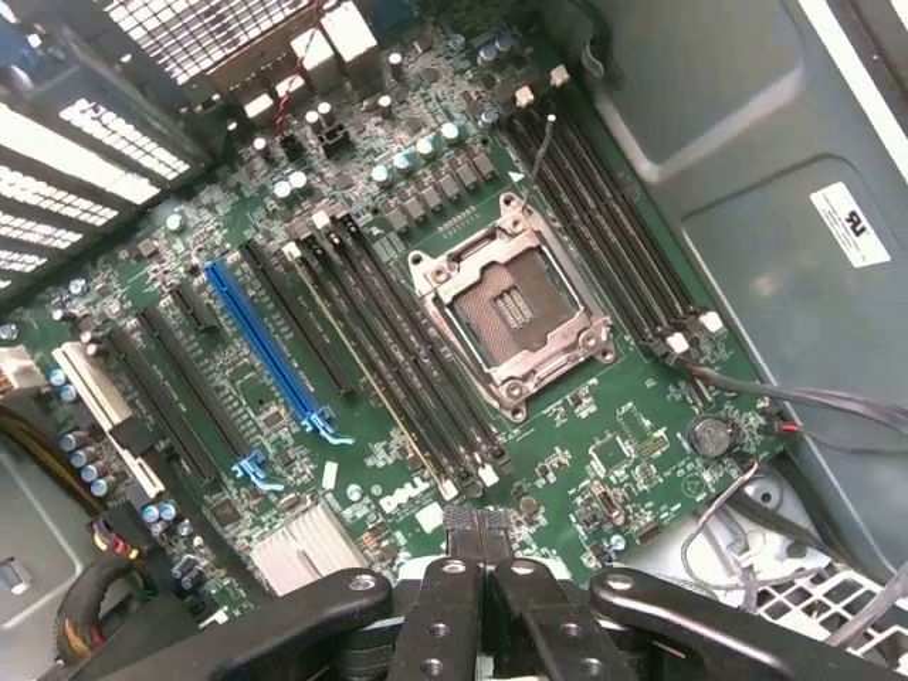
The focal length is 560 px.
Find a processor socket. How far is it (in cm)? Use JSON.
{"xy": [505, 297], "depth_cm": 28.6}
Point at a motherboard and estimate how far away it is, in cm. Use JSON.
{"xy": [423, 304], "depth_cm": 28.5}
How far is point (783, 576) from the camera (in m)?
0.295
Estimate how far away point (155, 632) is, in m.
0.239
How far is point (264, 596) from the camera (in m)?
0.286
